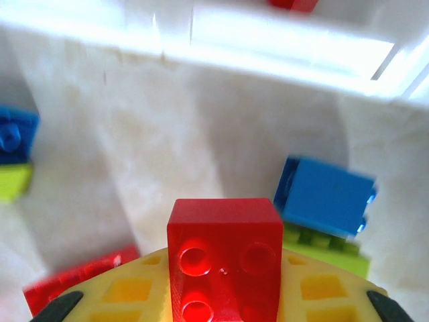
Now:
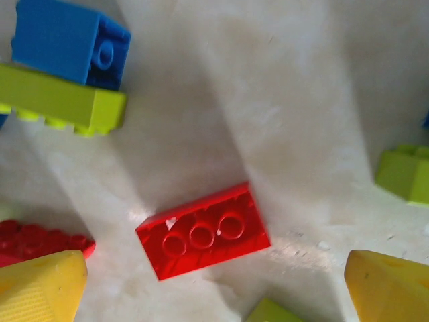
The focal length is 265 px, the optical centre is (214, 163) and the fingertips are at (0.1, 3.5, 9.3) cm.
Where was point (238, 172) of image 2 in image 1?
[125, 236]
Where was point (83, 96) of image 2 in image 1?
out of view
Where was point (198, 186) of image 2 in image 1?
[92, 247]
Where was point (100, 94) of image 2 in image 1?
out of view
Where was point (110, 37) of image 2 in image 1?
[17, 123]
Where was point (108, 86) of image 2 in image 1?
[13, 162]
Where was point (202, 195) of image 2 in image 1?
[94, 256]
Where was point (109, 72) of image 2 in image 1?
[16, 150]
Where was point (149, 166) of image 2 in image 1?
[50, 229]
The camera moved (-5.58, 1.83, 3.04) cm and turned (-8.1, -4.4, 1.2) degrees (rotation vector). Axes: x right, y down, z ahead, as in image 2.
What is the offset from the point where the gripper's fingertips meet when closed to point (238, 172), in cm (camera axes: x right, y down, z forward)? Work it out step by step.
Same point in image 1: (125, 236)
Lens distortion: small
Corrected for the turn = (125, 236) rotated by (8.1, 4.4, -1.2) degrees = (150, 197)
Disparity in x = 150 - 238 = -88 px
Pixels from centre = 150 - 214 = -64 px
Depth = (focal length * move right - pixels from centre * move ahead) / disparity = (265 * (-5.58) - (-64) * 3.04) / (-88) = (-1478.7 - (-194.56)) / (-88) = -1284.14 / (-88) = 14.6 cm
Right of the camera = (x - centre x) * depth / focal length = (238 - 214) * 14.6 / 265 = 1.3 cm
Down from the camera = (y - centre y) * depth / focal length = (172 - 163) * 14.6 / 265 = 0.5 cm
From the fingertips = (right, down, depth) - fingertips = (1.3, 0.5, 14.6) - (0.1, 3.5, 9.3) = (1.2, -3.0, 5.3) cm
If I closed now, would that point be between the fingertips? no
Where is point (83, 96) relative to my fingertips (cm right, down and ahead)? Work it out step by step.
Same point in image 1: out of view, so can't triangulate
Estimated depth ≈ 12.0 cm
Right of the camera = (x - centre x) * depth / focal length = (83 - 214) * 12.0 / 265 = -5.9 cm
Down from the camera = (y - centre y) * depth / focal length = (96 - 163) * 12.0 / 265 = -3.0 cm
From the fingertips = (right, down, depth) - fingertips = (-5.9, -3.0, 12.0) - (0.1, 3.5, 9.3) = (-6.0, -6.5, 2.7) cm
If I closed now, would that point be between the fingertips? no
